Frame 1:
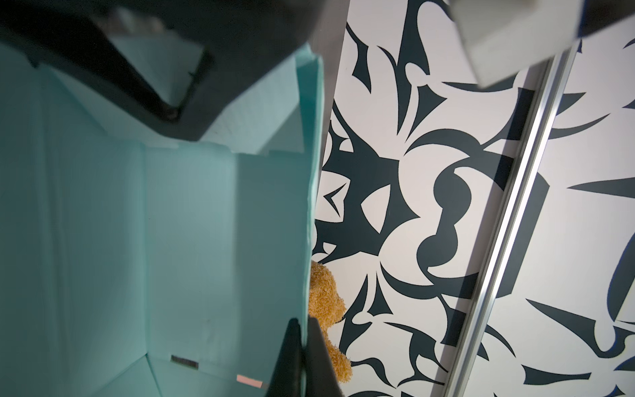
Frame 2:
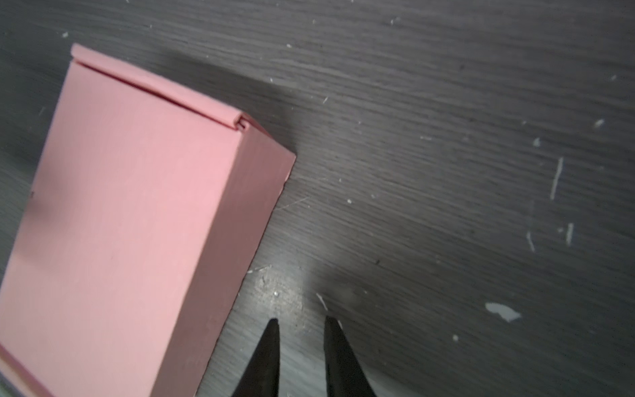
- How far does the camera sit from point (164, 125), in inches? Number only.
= 3.5
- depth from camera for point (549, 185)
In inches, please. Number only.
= 4.0
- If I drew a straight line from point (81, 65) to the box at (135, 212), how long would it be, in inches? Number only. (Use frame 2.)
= 3.0
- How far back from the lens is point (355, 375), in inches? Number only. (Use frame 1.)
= 25.5
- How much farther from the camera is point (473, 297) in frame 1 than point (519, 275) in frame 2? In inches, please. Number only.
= 16.9
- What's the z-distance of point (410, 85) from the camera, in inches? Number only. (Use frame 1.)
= 20.6
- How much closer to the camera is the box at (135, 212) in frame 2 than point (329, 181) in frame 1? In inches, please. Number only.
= 19.8
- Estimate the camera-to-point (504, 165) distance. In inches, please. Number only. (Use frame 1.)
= 19.7
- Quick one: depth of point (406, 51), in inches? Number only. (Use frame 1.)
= 20.3
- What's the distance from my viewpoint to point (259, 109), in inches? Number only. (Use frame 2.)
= 5.0
